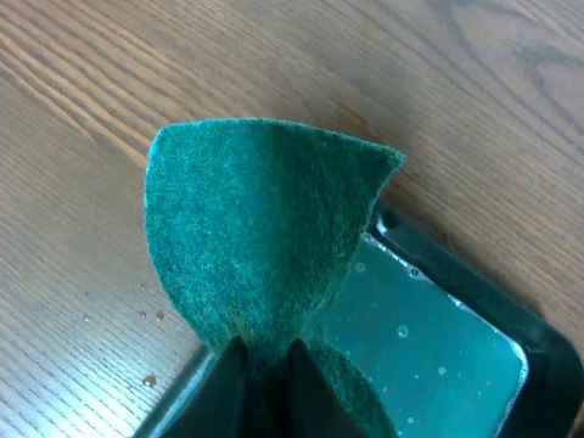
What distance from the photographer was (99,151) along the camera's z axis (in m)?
0.250

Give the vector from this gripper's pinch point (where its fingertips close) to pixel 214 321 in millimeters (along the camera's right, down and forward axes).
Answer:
(-12, -8, 3)

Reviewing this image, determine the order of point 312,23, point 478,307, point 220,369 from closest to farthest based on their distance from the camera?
1. point 220,369
2. point 478,307
3. point 312,23

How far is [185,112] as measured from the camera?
26.5cm

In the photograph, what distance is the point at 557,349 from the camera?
23.4 centimetres

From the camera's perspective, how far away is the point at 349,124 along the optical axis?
28.4cm

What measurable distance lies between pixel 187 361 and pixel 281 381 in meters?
0.167

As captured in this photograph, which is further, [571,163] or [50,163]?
[571,163]

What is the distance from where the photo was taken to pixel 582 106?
0.319m

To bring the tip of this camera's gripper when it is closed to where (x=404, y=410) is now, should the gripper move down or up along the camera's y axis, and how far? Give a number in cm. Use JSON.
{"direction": "down", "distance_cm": 8.2}

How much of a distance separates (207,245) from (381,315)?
177 millimetres

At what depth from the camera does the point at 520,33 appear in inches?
12.80

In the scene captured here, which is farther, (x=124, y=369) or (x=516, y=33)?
(x=516, y=33)

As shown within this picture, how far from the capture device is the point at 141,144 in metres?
0.255

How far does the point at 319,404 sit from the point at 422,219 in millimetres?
232

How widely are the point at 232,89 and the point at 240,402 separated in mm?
244

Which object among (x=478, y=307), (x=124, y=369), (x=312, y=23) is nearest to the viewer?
(x=124, y=369)

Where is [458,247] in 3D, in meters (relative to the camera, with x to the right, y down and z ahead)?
(0.113, 0.020, 0.277)

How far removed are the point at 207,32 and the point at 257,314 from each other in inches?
9.89

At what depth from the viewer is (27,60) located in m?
0.255

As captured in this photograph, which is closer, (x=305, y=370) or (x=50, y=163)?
(x=305, y=370)

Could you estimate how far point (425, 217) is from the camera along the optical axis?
278mm

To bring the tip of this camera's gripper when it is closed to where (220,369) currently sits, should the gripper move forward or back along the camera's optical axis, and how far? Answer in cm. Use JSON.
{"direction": "back", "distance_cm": 2.1}

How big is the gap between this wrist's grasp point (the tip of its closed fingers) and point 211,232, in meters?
0.034

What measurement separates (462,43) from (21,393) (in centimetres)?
38.5

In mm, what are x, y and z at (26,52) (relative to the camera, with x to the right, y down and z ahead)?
(-182, -113, 256)

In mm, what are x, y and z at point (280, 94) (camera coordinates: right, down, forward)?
(-9, -88, 280)
